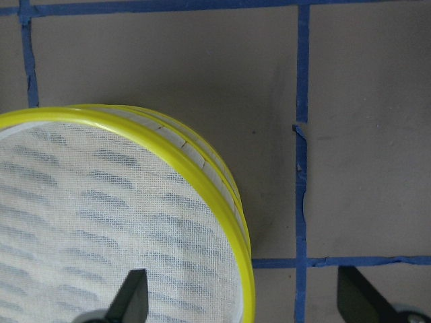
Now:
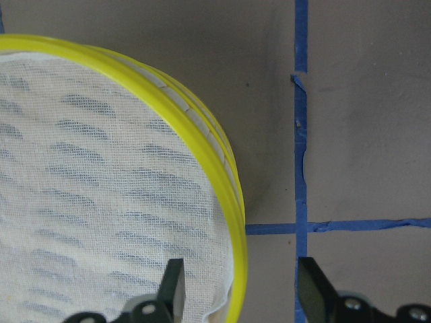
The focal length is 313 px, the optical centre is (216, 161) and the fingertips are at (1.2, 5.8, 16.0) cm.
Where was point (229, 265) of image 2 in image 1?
[237, 302]
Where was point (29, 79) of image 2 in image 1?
[67, 136]
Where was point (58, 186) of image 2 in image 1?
[86, 229]
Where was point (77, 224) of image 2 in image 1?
[101, 262]
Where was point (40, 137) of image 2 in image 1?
[73, 185]
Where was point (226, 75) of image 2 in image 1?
[235, 124]
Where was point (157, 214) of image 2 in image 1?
[174, 255]
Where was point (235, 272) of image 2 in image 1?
[244, 307]
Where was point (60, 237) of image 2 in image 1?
[85, 274]
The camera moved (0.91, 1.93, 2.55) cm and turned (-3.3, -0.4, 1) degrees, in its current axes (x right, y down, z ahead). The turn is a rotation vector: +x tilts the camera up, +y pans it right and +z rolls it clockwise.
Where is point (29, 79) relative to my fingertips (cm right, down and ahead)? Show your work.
Same point in image 1: (67, 136)
Lens distortion: small
Corrected for the turn = (67, 136) rotated by (3.3, 0.4, -1) degrees = (68, 120)
Shift in y = 120 - 79 = 41 px
Pixels from centre = 120 - 161 = -41 px
Depth = (focal length * move down - pixels from centre * move ahead) / shift = (313 * 1.93 - (-41) * 2.55) / 41 = (604.09 - (-104.55)) / 41 = 708.64 / 41 = 17.3 cm
Right of the camera = (x - centre x) * depth / focal length = (29 - 216) * 17.3 / 313 = -10.3 cm
Down from the camera = (y - centre y) * depth / focal length = (79 - 161) * 17.3 / 313 = -4.5 cm
Offset = (right, down, depth) - fingertips = (-10.3, -4.5, 17.3) - (1.2, 5.8, 16.0) = (-11.5, -10.3, 1.3) cm
Would the fingertips close on that exact spot? no
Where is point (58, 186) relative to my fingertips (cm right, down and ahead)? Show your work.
Same point in image 1: (86, 229)
Lens distortion: small
Corrected for the turn = (86, 229) rotated by (3.3, 0.4, -1) degrees = (91, 212)
Shift in x = 91 - 58 = 33 px
Pixels from centre = 91 - 216 = -125 px
Depth = (focal length * move right - pixels from centre * move ahead) / shift = (313 * 0.91 - (-125) * 2.55) / 33 = (284.83 - (-318.75)) / 33 = 603.58 / 33 = 18.3 cm
Right of the camera = (x - centre x) * depth / focal length = (58 - 216) * 18.3 / 313 = -9.2 cm
Down from the camera = (y - centre y) * depth / focal length = (186 - 161) * 18.3 / 313 = 1.5 cm
Offset = (right, down, depth) - fingertips = (-9.2, 1.5, 18.3) - (1.2, 5.8, 16.0) = (-10.4, -4.3, 2.3) cm
Would the fingertips close on that exact spot? no
